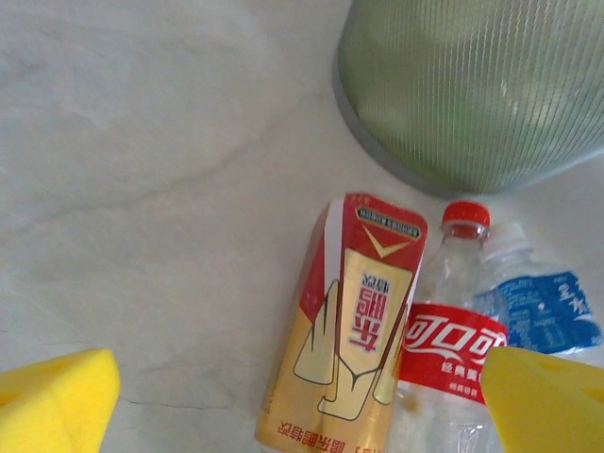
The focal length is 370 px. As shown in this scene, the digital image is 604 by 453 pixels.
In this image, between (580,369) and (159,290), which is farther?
(159,290)

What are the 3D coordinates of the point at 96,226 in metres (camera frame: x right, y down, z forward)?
(-0.126, 0.000, 0.232)

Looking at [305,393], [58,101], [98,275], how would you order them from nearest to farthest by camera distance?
[305,393], [98,275], [58,101]

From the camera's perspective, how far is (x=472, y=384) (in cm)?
18.8

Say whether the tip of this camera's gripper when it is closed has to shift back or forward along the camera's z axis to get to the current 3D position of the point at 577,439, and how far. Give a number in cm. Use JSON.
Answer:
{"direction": "back", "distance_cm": 2.9}

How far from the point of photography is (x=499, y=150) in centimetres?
22.9

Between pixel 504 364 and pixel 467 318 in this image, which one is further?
pixel 467 318

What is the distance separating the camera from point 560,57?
0.539 feet

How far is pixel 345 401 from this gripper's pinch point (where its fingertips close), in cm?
9.0

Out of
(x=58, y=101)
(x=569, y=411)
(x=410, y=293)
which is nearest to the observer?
(x=569, y=411)

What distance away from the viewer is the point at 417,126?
0.244 metres

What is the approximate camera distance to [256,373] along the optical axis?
22.4cm

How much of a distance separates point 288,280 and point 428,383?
10.4 centimetres

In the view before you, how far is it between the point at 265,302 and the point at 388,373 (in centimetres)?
9.2

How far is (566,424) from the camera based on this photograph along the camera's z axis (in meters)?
0.066

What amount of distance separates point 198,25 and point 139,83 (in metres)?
0.077

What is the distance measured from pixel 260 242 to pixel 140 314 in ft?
0.285

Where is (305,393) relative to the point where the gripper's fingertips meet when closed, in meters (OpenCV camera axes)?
(0.003, 0.042, 0.079)

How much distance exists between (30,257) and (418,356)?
23.1 cm

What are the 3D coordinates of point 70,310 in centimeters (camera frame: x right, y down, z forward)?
(-13.1, 4.8, 21.3)

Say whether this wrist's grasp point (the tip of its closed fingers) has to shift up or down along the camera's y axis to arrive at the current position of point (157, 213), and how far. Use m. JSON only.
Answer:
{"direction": "up", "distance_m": 0.044}

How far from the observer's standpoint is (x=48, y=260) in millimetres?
220

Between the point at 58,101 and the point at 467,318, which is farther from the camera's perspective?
the point at 58,101

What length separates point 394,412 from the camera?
0.765 feet

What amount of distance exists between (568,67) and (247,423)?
245 millimetres

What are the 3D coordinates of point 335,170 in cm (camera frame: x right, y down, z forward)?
(3.0, -4.4, 28.6)

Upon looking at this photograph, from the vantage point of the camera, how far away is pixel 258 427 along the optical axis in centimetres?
18.0
